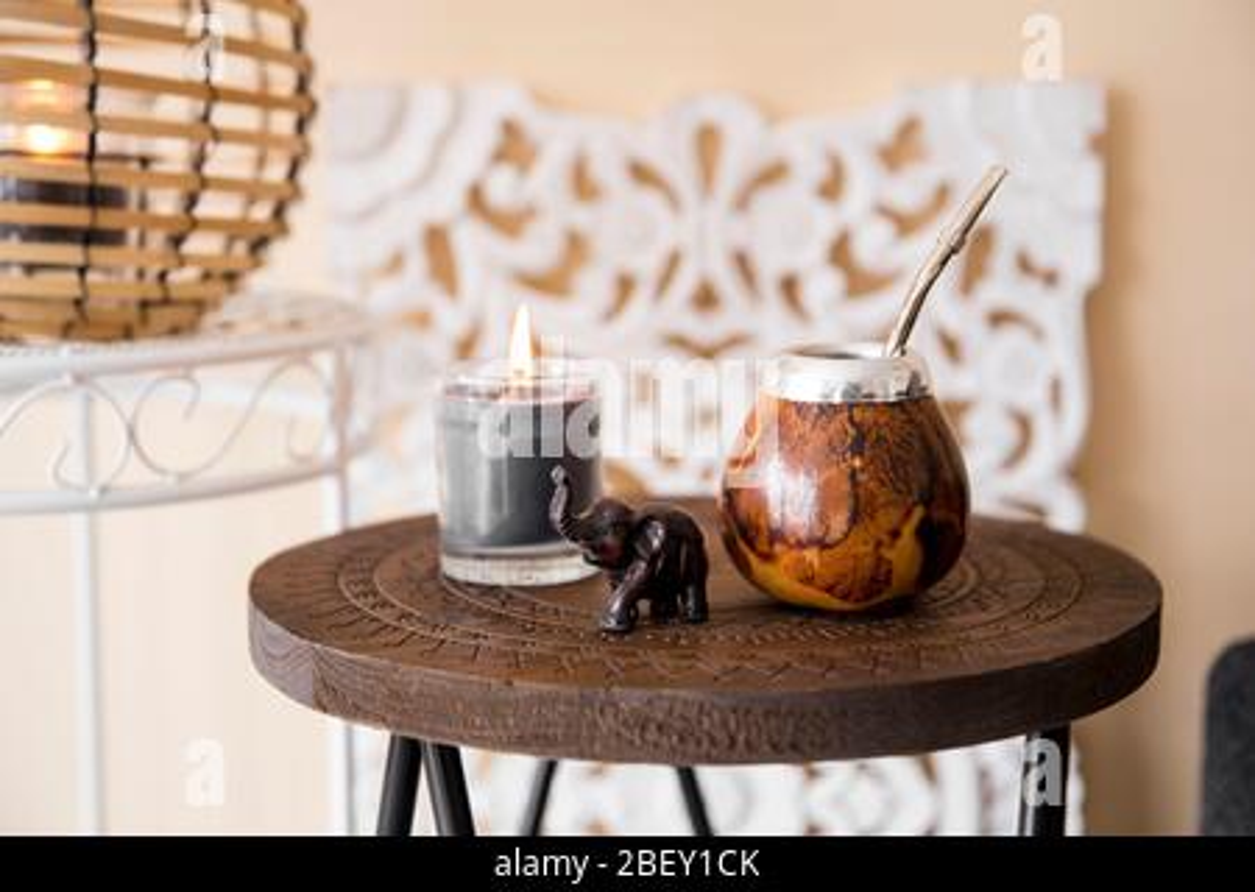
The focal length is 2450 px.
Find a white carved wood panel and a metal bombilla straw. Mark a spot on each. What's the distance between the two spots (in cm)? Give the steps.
White carved wood panel: pixel (737, 291), depth ≈ 142.1 cm
Metal bombilla straw: pixel (941, 257), depth ≈ 91.6 cm
Offset across the image ≈ 5.7 cm
Depth offset = 142.1 − 91.6 = 50.5 cm
Total distance = √(offset across the image² + depth offset²) = √(5.7² + 50.5²) = 50.8 cm
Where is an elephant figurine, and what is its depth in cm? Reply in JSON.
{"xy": [637, 556], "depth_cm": 91.2}
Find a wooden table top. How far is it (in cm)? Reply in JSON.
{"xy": [720, 670], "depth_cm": 84.7}
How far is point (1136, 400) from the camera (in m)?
1.439
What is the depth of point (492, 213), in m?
1.450
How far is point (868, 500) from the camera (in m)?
0.901
